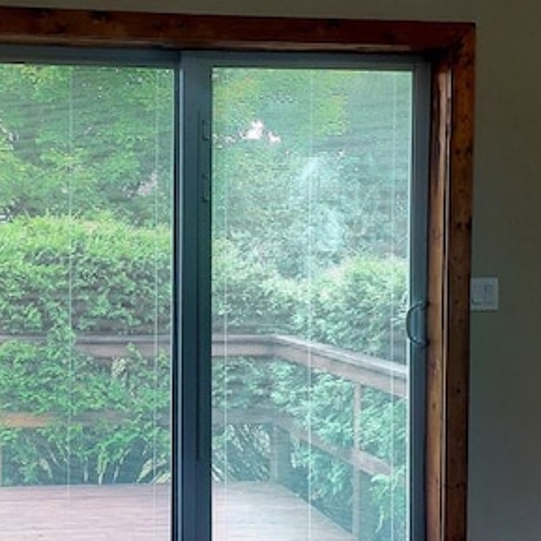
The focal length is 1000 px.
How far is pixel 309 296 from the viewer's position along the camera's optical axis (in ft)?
12.1

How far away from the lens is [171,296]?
357cm

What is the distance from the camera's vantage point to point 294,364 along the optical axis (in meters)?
3.67

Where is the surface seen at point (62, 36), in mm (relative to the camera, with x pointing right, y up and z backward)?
(-701, 792, -3321)

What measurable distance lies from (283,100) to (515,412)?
1.41m

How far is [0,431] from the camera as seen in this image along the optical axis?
3.40 metres

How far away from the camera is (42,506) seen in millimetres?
3436

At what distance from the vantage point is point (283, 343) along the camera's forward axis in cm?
366

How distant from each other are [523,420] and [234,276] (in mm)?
1175

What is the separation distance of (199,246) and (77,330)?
52 cm

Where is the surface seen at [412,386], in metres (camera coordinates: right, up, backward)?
(0.52, -0.43, -3.82)

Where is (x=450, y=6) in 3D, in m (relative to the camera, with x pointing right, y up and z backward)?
(0.64, 0.95, -3.70)

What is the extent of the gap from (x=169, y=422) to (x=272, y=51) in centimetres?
137

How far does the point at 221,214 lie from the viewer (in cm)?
359

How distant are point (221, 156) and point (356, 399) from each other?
3.34 ft

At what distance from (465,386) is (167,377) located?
107 centimetres

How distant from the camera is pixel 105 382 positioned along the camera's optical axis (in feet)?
11.5

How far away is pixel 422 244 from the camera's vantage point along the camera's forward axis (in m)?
3.80
